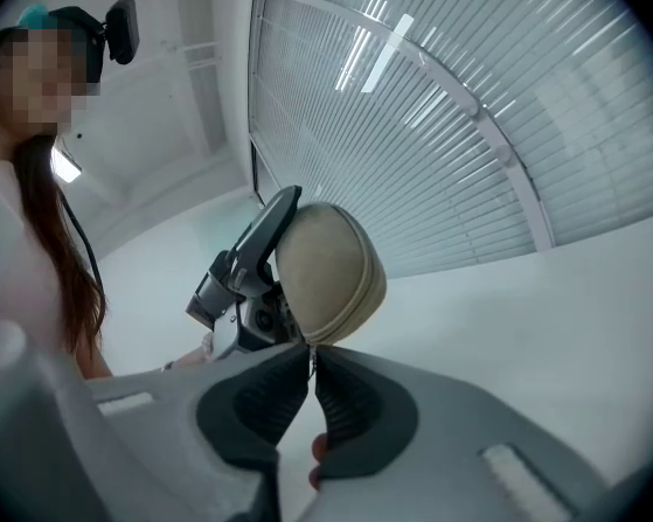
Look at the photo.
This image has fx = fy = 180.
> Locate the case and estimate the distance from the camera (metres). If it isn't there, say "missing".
column 330, row 269, 0.11 metres
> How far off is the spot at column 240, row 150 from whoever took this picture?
Roughly 1.87 metres
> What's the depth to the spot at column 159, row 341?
Roughly 1.62 metres
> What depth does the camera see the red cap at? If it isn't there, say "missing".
missing
